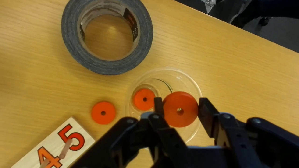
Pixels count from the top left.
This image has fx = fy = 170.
Tell me the distance between the point at (x=271, y=97) and the pegged number board at (x=55, y=144). Use inches. Format: JSON
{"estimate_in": 16.3}

I want to know how far the point at (x=104, y=157) is from the camera. Use inches. Format: JSON
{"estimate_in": 3.4}

Of the orange token at (x=177, y=102) and the pegged number board at (x=55, y=144), which lies nearer to the camera? Format: JSON
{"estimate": "orange token"}

Length of the straight line joining the point at (x=287, y=136) and the orange token at (x=177, y=102)? Use inches. Format: JSON
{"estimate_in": 3.4}

how far is it the point at (x=15, y=115) to the point at (x=240, y=54)
Use inches. Format: JSON
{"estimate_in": 15.6}

Now find how far the point at (x=120, y=116) is from the point at (x=194, y=155). Use inches. Format: JSON
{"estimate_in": 8.5}

